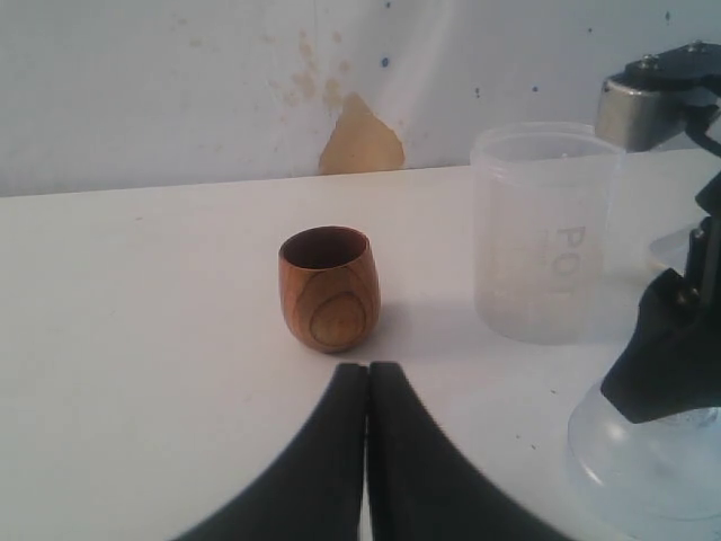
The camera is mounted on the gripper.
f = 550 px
What's the range from the camera to the frosted translucent plastic cup @ (546, 231)?
[a] 17.6 centimeters
[b] 25.1 centimeters
[c] 51.4 centimeters
[d] 35.9 centimeters
d
Please identify which of point (78, 122) and point (512, 168) is nearest the camera.
[a] point (78, 122)
[b] point (512, 168)
b
Point (175, 182) is how far from the camera?
[a] 20.0 centimeters
[b] 38.5 centimeters
[c] 142.1 centimeters
[d] 73.9 centimeters
d
Which is closest to the camera between point (571, 17) and the wooden cup @ (328, 287)?
[a] the wooden cup @ (328, 287)
[b] point (571, 17)
a
